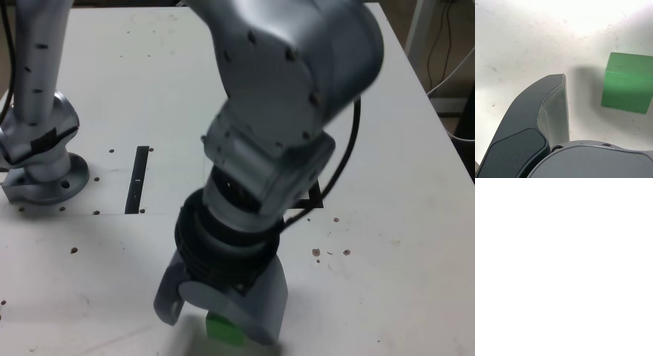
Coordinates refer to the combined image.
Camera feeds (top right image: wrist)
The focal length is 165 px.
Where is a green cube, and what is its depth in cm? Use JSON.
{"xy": [630, 82], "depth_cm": 13.6}
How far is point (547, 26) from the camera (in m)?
0.171
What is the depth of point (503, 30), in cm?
19.0
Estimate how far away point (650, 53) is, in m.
0.153
